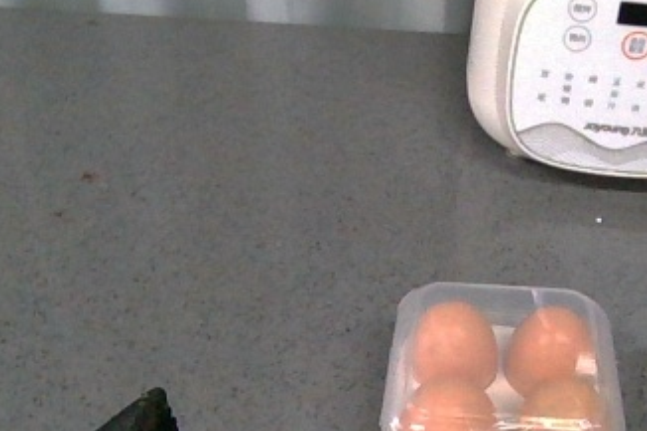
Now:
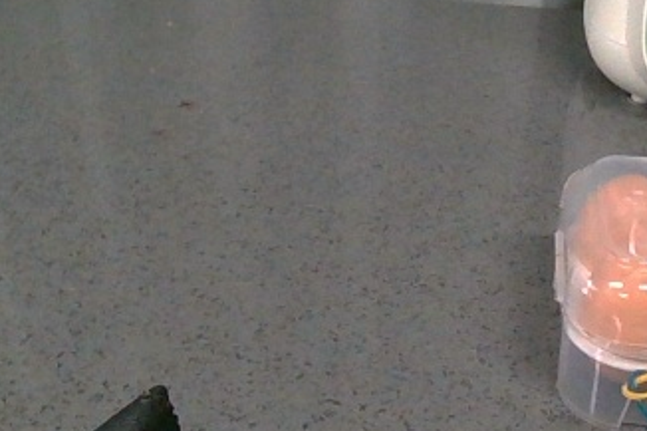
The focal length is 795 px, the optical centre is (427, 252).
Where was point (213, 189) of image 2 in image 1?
[107, 279]
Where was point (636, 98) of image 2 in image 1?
[511, 152]
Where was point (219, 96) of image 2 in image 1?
[120, 162]
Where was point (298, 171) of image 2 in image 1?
[187, 254]
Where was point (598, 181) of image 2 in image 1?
[425, 305]
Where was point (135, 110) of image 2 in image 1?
[39, 183]
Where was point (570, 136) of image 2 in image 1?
[444, 200]
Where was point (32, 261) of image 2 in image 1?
out of view
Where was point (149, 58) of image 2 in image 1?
[55, 116]
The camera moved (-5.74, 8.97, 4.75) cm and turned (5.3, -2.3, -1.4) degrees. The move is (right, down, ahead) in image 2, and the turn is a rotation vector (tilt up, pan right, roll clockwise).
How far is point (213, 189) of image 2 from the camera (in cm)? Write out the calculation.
Match in image 1: (107, 279)
Lens distortion: small
With the camera's turn undone = (107, 279) rotated by (-5.3, 2.3, 1.4) degrees = (140, 345)
Disparity in y = 345 - 189 = 156 px
Pixels from centre = 345 - 252 = 93 px
Depth = (focal length · move down - pixels from centre · move ahead) / disparity = (795 · 8.97 - 93 · 4.75) / 156 = (7131.15 - 441.75) / 156 = 6689.4 / 156 = 42.9 cm
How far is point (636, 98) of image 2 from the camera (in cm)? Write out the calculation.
Match in image 1: (511, 152)
Lens distortion: small
With the camera's turn undone = (511, 152) rotated by (-5.3, 2.3, 1.4) degrees = (544, 228)
Disparity in y = 228 - 98 = 130 px
Pixels from centre = 228 - 252 = -24 px
Depth = (focal length · move down - pixels from centre · move ahead) / disparity = (795 · 8.97 - (-24) · 4.75) / 130 = (7131.15 - (-114)) / 130 = 7245.15 / 130 = 55.7 cm
